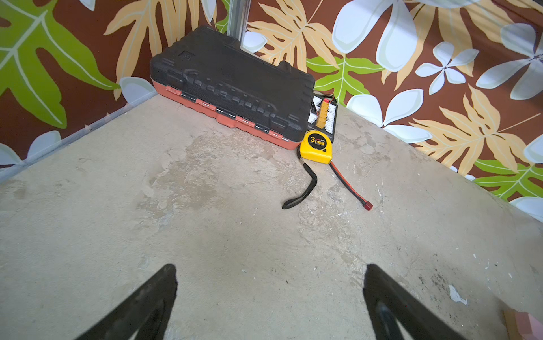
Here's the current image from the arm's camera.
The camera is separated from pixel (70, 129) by 28.2cm.
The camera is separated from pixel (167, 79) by 29.4cm.
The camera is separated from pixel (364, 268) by 26.5cm.
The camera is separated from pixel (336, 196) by 32.3cm.
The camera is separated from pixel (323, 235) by 27.4cm.
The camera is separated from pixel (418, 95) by 46.0cm.
